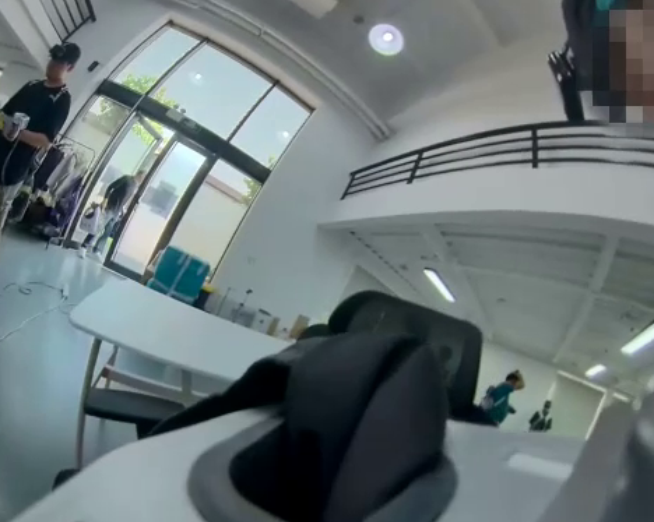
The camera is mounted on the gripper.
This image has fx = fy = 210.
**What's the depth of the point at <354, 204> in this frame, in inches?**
approximately 134.9 in

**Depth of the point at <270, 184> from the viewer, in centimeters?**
approximately 350.0 cm

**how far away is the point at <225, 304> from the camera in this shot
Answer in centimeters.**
approximately 295.7 cm

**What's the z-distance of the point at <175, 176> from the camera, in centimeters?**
approximately 285.9 cm

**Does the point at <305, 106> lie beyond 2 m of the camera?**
yep

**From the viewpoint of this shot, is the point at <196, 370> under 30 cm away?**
nope

